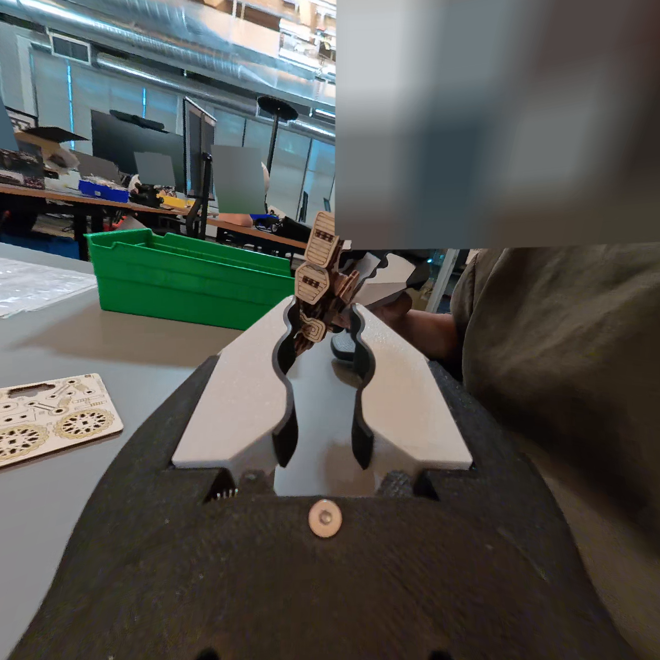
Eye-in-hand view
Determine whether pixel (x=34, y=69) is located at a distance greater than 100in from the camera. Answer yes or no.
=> yes
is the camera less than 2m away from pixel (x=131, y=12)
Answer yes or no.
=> no
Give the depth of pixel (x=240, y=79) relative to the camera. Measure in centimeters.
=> Depth: 429.4cm.
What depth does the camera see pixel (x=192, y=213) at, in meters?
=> 3.136m from the camera.
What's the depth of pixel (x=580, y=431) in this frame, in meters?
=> It's roughly 0.174m from the lens.
